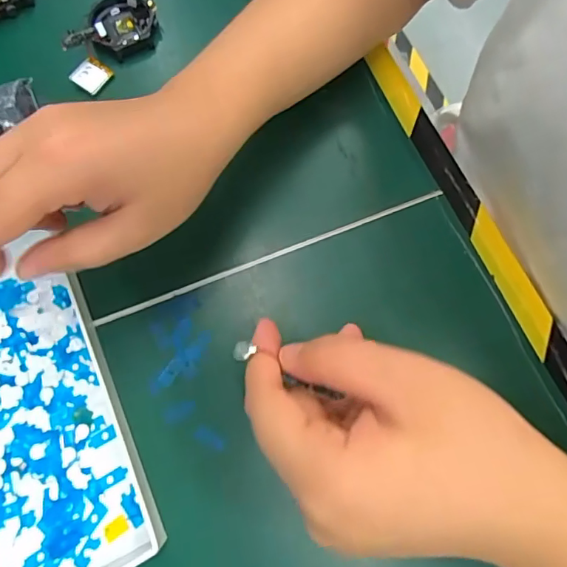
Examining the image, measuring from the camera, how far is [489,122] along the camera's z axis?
0.878 feet

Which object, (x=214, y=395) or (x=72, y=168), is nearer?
(x=72, y=168)

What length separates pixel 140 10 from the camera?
12.68 inches

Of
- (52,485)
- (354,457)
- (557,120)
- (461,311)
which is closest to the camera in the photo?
(354,457)

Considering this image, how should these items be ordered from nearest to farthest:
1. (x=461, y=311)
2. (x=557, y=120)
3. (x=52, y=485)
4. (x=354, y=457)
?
(x=354, y=457) < (x=557, y=120) < (x=52, y=485) < (x=461, y=311)

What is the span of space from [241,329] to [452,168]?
165 mm

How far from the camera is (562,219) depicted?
0.24 metres

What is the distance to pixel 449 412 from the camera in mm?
178

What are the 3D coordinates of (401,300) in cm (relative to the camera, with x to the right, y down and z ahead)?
(6.8, 0.8, 29.5)

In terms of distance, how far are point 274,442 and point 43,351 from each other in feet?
0.52

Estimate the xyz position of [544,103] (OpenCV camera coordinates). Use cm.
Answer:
(11.7, -8.2, 21.8)

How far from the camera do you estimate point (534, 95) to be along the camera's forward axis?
0.728ft

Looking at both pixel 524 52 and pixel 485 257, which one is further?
pixel 485 257

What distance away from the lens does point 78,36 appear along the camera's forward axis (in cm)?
29.6

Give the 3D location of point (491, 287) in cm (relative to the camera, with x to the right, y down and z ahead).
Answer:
(11.9, 0.0, 29.3)

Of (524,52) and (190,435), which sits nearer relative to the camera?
(524,52)

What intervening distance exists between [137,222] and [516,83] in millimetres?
192

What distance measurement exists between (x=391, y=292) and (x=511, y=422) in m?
0.12

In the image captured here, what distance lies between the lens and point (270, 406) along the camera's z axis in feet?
0.63

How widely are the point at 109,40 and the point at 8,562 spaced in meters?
0.32

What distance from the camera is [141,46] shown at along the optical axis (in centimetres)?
32.2

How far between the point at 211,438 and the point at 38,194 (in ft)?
0.51

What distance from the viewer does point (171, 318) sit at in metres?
0.28
